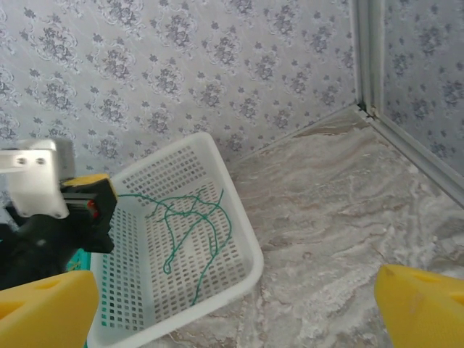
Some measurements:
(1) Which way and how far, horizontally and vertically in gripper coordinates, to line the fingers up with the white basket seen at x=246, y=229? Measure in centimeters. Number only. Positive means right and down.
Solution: [1.8, 16.7]
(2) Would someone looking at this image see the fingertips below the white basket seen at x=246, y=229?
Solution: yes
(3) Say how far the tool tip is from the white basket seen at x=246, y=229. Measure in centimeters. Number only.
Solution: 30.6
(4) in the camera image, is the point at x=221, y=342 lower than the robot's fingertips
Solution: yes
